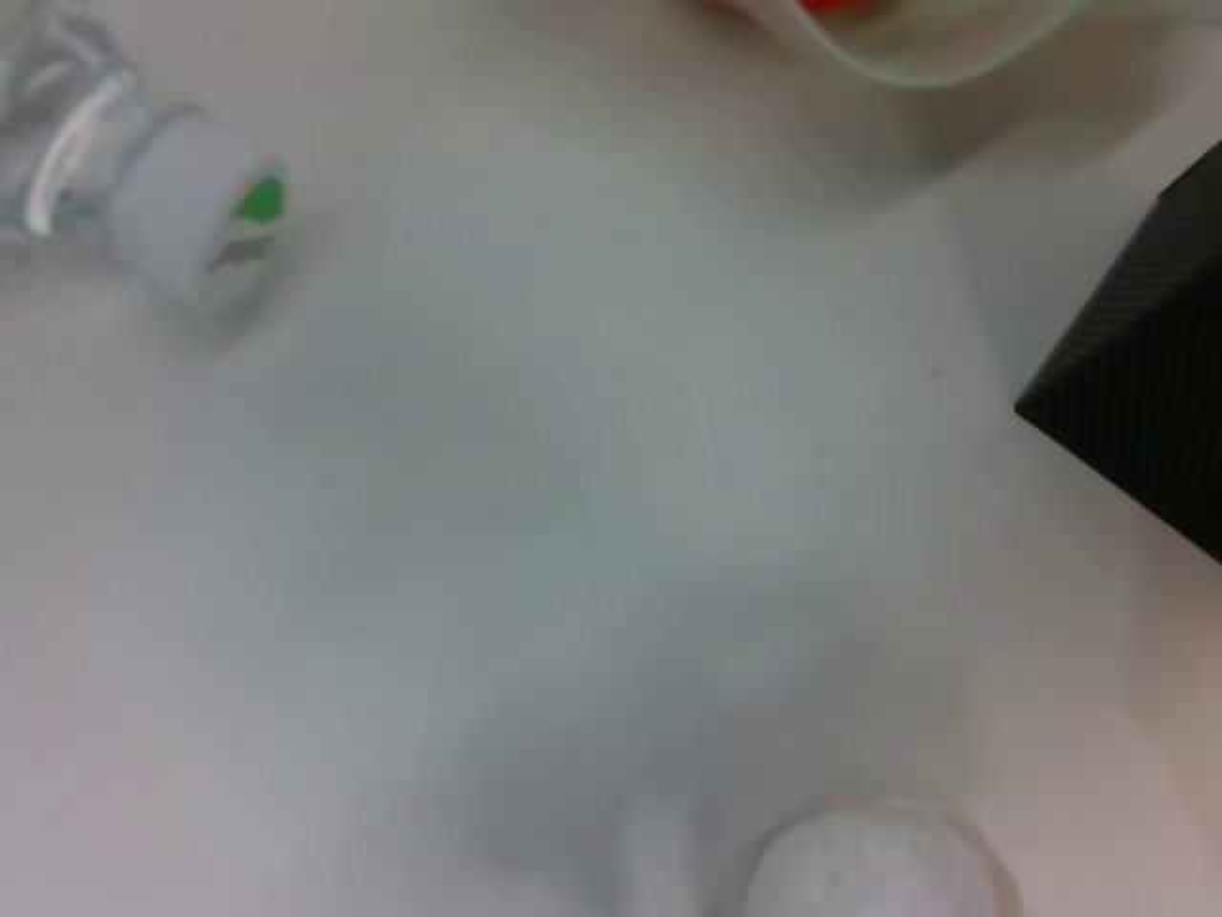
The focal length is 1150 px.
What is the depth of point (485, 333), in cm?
25.0
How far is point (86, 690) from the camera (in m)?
0.220
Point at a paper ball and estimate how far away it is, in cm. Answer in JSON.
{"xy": [879, 872], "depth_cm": 22.8}
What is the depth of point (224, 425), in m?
0.238
